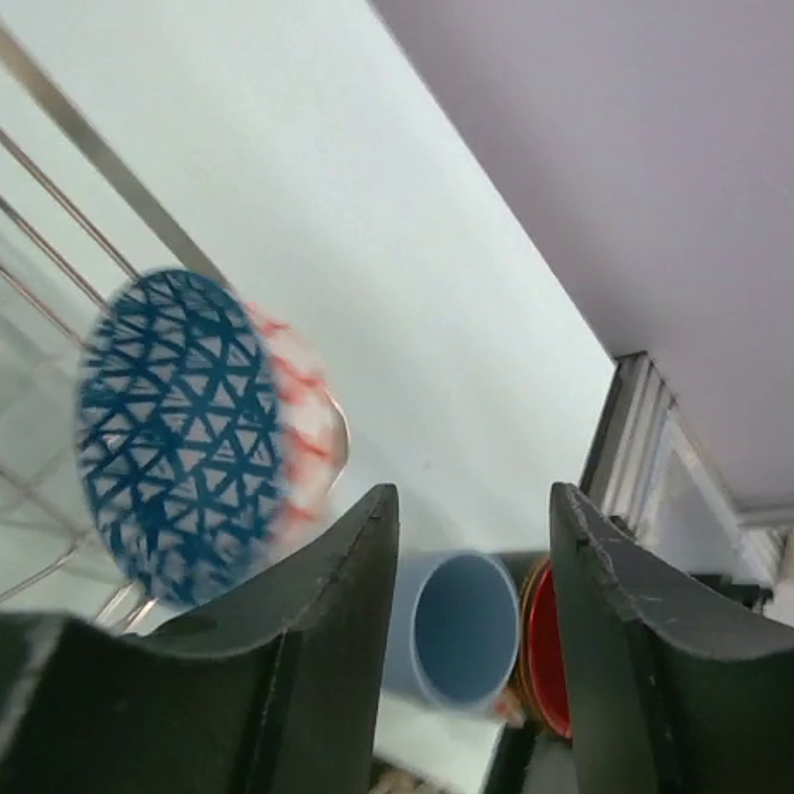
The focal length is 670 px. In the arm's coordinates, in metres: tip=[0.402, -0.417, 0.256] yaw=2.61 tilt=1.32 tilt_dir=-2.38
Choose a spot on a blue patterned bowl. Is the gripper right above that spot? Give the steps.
Blue patterned bowl: pixel (177, 403)
Spot straight below the gripper: (198, 536)
Error right in the image ~ -0.012 m
Error up in the image ~ 0.048 m
Image right, in the arm's axes = (cos(yaw), sin(yaw)) = (cos(2.61), sin(2.61)) = (-0.862, 0.507)
Image up, in the arm's axes = (-sin(yaw), cos(yaw)) = (-0.507, -0.862)
Move = error right * image right + error up * image up = -0.012 * (-0.862, 0.507) + 0.048 * (-0.507, -0.862) = (-0.014, -0.047) m
New position = tip + move = (0.402, -0.417) + (-0.014, -0.047) = (0.388, -0.464) m
Length of the move = sqrt((-0.014)**2 + (-0.047)**2) = 0.049 m
Lined up (within 0.02 m)? 0.049 >= 0.02, so no
